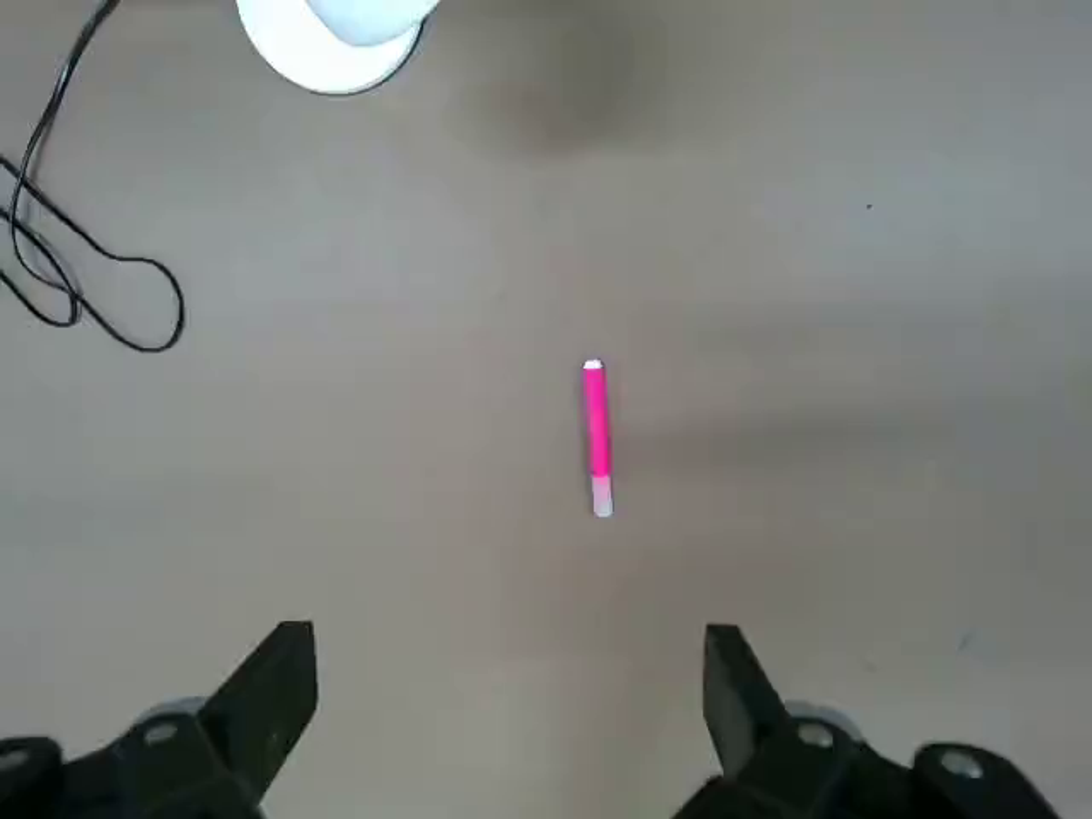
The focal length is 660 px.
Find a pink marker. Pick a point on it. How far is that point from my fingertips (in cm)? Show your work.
Where the fingertips would meet: pixel (514, 633), depth ≈ 15.6 cm
Pink marker: pixel (592, 367), depth ≈ 54.3 cm
Ahead = object depth - fingertip depth = 54.3 - 15.6 = 38.7 cm
Right of the fingertips ≈ 4.4 cm
Down from the fingertips ≈ -9.3 cm
Straight-line distance = √(ahead² + right² + down²) = √(38.7² + 4.4² + (-9.3)²) = 40.0 cm
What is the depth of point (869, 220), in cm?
52.4
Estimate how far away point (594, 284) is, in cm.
53.6
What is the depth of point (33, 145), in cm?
51.9
